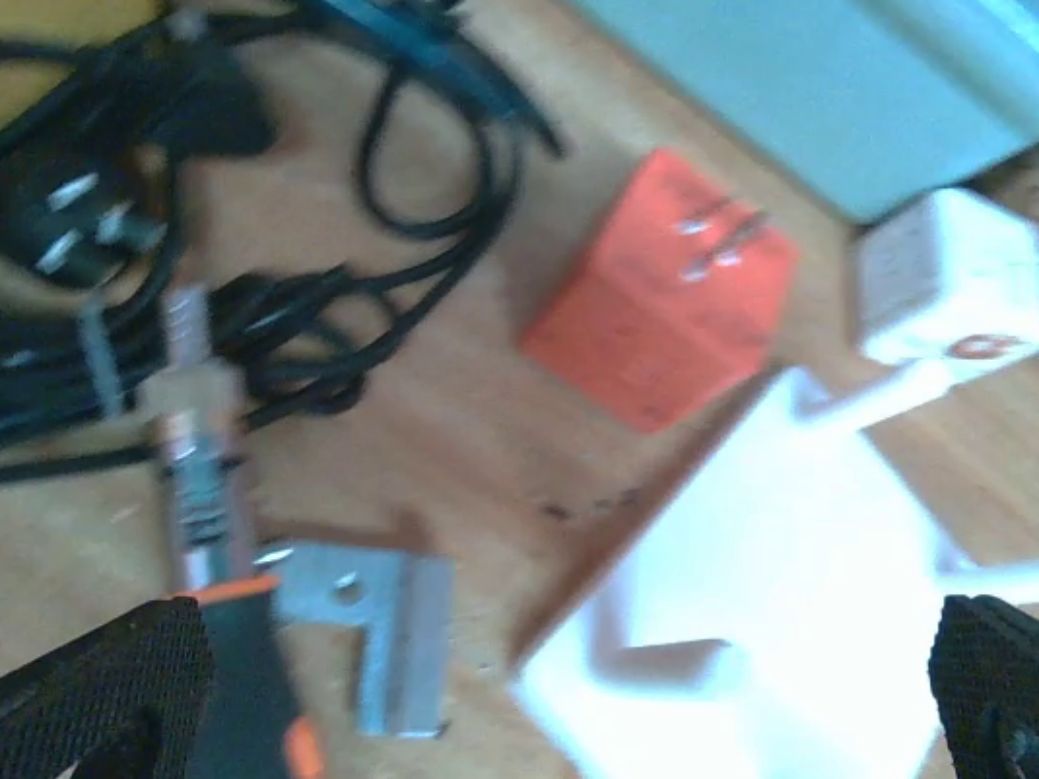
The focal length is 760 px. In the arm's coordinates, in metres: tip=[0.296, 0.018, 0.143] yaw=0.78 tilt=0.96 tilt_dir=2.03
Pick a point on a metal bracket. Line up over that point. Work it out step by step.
Metal bracket: pixel (391, 593)
Going straight down, the gripper lands at: (380, 682)
Offset right in the image ≈ 0.001 m
Offset up in the image ≈ 0.023 m
Image right, in the arm's axes = (cos(yaw), sin(yaw)) = (cos(0.78), sin(0.78)) = (0.711, 0.703)
Image up, in the arm's axes = (-sin(yaw), cos(yaw)) = (-0.703, 0.711)
Move = offset right × image right + offset up × image up = 0.001 × (0.711, 0.703) + 0.023 × (-0.703, 0.711) = (-0.015, 0.017) m
Goal = tip + move = (0.296, 0.018) + (-0.015, 0.017) = (0.281, 0.035) m
Distance to move = √((-0.015)² + 0.017²) = 0.023 m
Lined up before the move (within 0.02 m)? 0.023 ≥ 0.02, so no
